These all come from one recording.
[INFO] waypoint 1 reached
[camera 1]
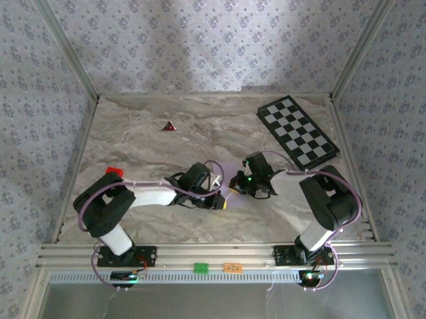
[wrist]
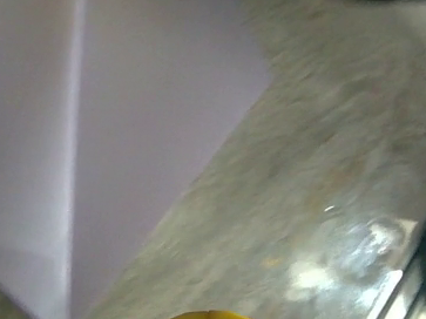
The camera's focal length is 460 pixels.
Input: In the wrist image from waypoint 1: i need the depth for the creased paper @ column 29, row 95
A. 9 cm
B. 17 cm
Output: A.
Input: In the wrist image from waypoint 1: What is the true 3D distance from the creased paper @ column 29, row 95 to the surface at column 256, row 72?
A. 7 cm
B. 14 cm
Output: A.
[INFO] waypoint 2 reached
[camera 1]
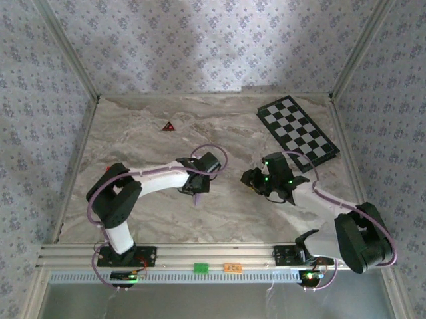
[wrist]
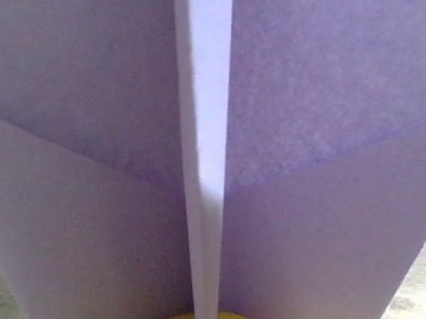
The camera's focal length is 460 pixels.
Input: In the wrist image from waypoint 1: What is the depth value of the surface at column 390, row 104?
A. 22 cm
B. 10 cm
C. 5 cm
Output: A.
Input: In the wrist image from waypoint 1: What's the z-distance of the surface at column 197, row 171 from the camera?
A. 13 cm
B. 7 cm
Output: A.
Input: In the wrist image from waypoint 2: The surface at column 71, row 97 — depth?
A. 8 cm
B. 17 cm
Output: A.
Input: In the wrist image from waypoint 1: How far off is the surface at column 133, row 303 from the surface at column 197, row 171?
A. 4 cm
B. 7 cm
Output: A.
